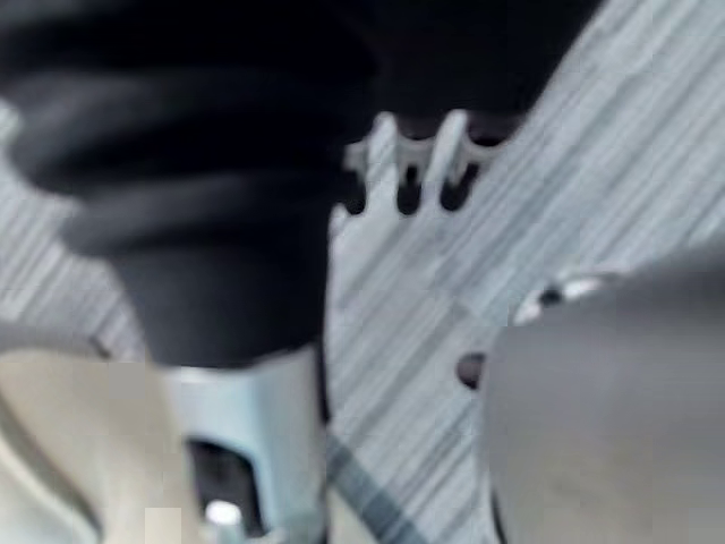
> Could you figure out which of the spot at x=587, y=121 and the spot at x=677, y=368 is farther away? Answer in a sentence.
Between the spot at x=587, y=121 and the spot at x=677, y=368, the one lying at greater depth is the spot at x=587, y=121.
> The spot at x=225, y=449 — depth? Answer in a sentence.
The distance from the camera to the spot at x=225, y=449 is 5.6cm.
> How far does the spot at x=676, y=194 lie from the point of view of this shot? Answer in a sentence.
From where the picture was taken, the spot at x=676, y=194 is about 46.1cm away.
